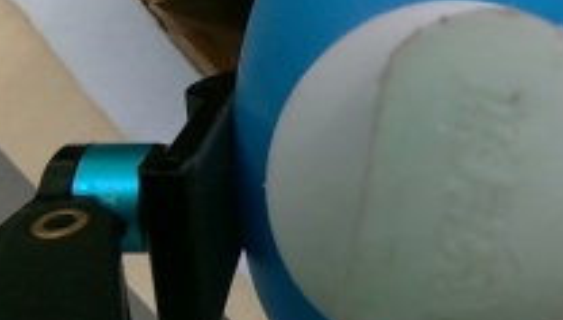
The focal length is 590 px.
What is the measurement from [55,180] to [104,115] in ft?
1.078

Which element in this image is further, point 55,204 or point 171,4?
point 171,4

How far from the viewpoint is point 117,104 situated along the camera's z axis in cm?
38.9

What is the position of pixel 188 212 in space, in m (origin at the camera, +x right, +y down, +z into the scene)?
(-0.012, 0.007, 0.081)

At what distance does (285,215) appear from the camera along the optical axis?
7.0cm

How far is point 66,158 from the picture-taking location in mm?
89

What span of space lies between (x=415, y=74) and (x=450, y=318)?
0.091 feet

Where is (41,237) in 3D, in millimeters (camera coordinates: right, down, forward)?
(-27, 9, 73)

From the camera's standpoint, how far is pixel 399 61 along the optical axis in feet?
0.197

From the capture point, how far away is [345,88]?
0.064 m

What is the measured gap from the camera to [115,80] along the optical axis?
15.15 inches

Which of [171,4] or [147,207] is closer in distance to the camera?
[147,207]

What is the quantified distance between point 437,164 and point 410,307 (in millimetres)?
17

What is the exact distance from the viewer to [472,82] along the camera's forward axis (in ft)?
0.194

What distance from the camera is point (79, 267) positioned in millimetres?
68

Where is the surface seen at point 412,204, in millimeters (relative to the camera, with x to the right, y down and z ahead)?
(14, 5, 63)

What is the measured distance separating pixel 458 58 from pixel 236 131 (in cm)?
4.4

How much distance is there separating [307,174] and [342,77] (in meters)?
0.012

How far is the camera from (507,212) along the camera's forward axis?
2.43 inches
